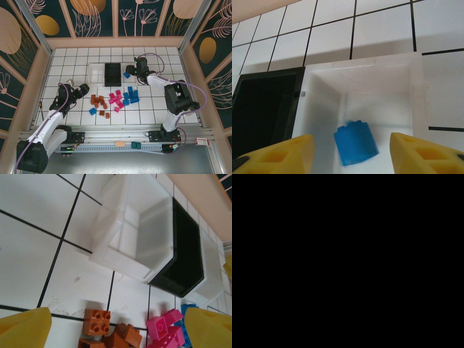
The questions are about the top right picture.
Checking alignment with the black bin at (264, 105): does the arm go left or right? Left
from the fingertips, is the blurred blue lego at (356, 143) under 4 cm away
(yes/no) No
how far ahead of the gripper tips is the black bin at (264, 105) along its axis About 5.0 in
